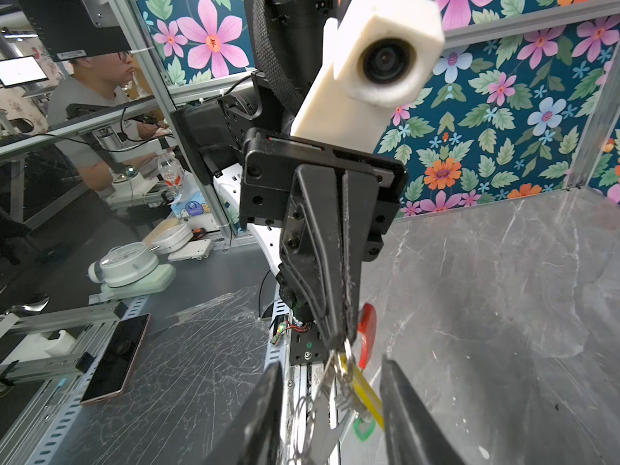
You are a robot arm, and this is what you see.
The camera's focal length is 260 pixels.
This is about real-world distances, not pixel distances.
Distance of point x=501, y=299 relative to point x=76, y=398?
Around 0.813 m.
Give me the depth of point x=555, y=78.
0.562 m.
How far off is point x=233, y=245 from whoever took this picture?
0.780 m, roughly.
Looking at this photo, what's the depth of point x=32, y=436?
Close to 0.499 m.
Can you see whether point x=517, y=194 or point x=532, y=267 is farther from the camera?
Point x=517, y=194 lies farther out.
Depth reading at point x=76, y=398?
It's roughly 0.531 m from the lens.
